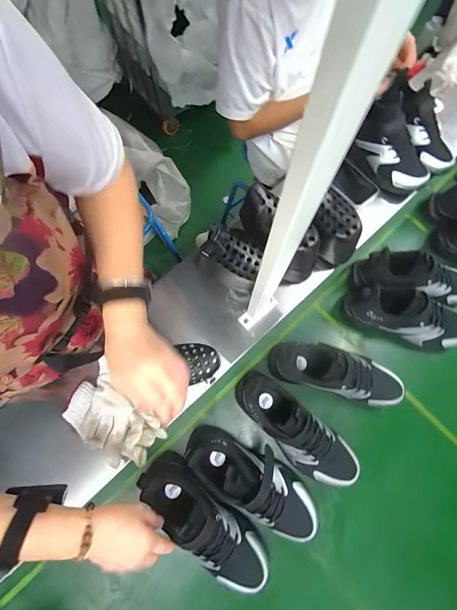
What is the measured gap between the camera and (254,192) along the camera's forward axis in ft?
1.598

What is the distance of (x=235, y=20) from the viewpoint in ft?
1.829

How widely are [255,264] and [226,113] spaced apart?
0.460 m

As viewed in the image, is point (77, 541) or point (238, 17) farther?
point (238, 17)

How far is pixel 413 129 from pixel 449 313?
1.359 feet

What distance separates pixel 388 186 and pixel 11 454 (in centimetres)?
97.0

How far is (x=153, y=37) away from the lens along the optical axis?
3.825ft

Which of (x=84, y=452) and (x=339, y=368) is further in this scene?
(x=84, y=452)

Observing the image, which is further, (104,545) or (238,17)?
(238,17)

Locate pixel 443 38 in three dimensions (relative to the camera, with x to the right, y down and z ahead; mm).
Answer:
(933, -1154, 1222)

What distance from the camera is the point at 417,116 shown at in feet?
2.026

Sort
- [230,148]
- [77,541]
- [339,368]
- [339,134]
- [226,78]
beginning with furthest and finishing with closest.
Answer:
1. [230,148]
2. [226,78]
3. [339,368]
4. [77,541]
5. [339,134]

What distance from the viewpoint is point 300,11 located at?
0.581 meters

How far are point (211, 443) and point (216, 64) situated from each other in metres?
1.517

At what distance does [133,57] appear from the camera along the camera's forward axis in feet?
4.875

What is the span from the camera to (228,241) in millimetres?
448

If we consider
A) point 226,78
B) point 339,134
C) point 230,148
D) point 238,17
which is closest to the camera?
point 339,134

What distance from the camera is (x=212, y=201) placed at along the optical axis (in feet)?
5.746

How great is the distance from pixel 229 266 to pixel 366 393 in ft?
1.077

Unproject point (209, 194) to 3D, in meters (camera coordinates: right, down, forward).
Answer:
(-0.115, -0.681, 1.736)

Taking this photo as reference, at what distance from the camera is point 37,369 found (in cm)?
41.1

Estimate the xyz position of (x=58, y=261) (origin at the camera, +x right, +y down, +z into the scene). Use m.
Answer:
(-0.159, -0.040, 0.264)

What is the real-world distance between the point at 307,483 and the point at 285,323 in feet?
0.977
